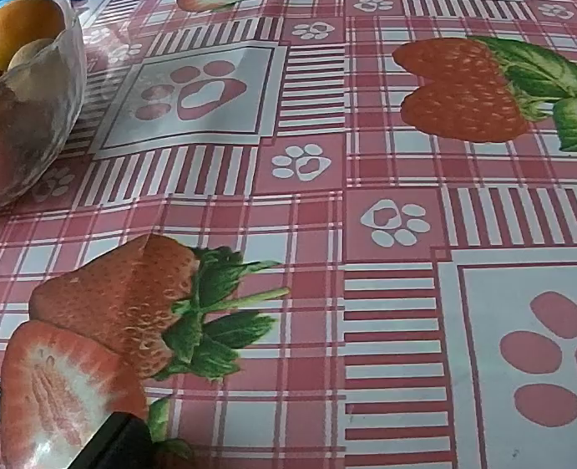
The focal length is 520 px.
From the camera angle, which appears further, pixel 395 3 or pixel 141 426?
pixel 395 3

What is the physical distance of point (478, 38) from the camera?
0.707 ft

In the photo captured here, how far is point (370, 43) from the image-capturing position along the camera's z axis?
0.22 metres

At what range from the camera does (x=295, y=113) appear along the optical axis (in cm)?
19.0

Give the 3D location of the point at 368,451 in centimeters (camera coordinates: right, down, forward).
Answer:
(1.7, 4.9, 10.8)

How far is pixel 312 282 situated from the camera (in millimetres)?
140

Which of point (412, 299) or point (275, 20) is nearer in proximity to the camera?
point (412, 299)

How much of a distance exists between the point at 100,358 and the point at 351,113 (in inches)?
4.76

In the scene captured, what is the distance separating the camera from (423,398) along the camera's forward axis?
0.12 metres

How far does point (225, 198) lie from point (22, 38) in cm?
11.4

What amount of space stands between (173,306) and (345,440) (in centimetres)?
6.1

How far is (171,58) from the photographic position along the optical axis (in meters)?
0.23

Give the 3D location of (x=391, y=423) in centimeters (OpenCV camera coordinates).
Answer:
(2.3, 4.4, 11.2)

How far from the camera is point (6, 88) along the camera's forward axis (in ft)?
0.52

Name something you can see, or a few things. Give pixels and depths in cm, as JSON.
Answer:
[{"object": "pink strawberry-and-paw tablecloth", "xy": [463, 170], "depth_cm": 16.1}]

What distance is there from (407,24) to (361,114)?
76 mm

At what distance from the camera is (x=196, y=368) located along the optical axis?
128 mm

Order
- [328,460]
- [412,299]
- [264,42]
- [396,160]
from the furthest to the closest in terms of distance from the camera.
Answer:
[264,42] > [396,160] > [412,299] > [328,460]
